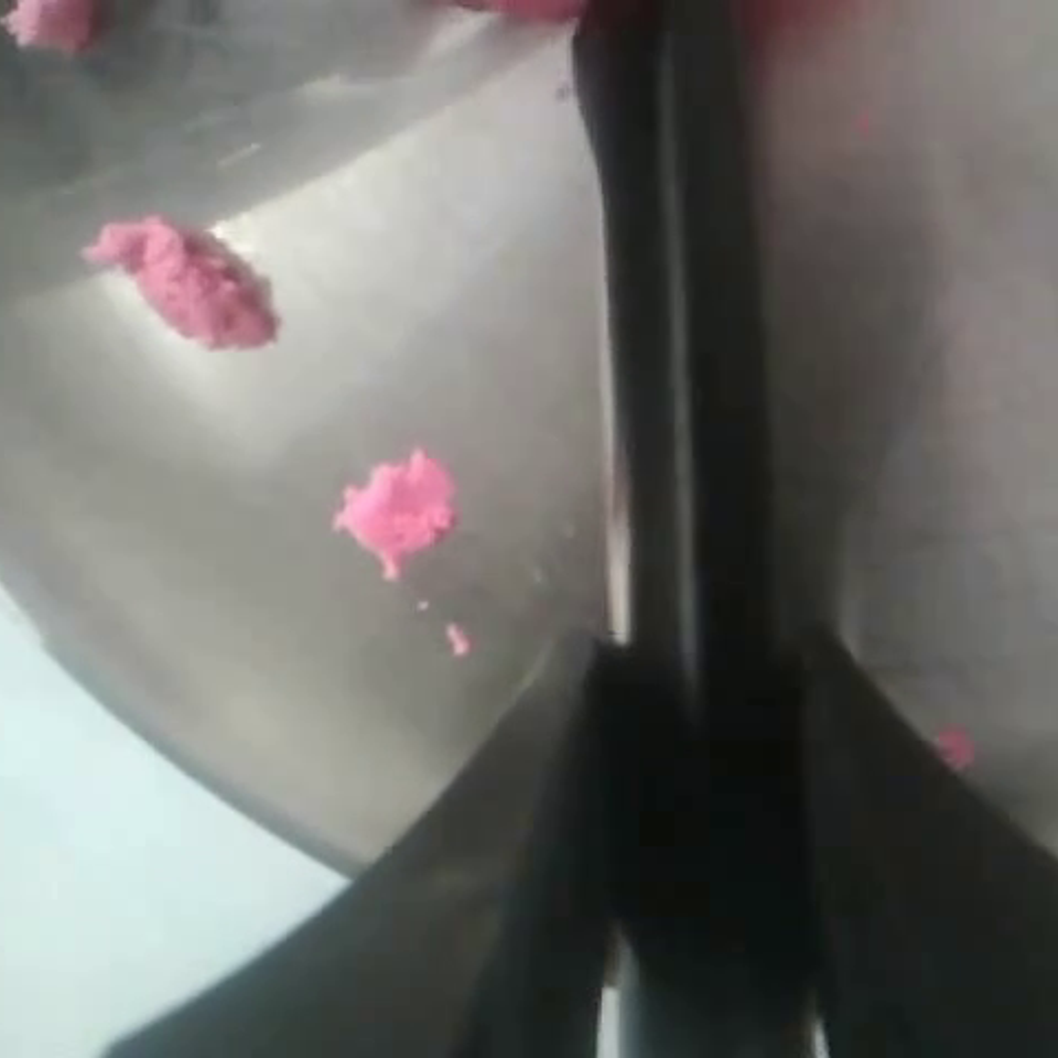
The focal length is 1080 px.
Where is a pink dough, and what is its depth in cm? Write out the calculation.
Location: (186, 274)
Edges: (119, 223), (267, 341)
Span in pixels = √((267 - 119)² + (341 - 223)²) = 189 px
Real span ≈ 2.2 cm
Depth = focal length × real span / span in pixels = 1080 × 2.2 / 189 = 12.6 cm
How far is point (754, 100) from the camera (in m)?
0.12
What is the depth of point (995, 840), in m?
0.07
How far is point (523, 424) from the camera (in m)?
0.13
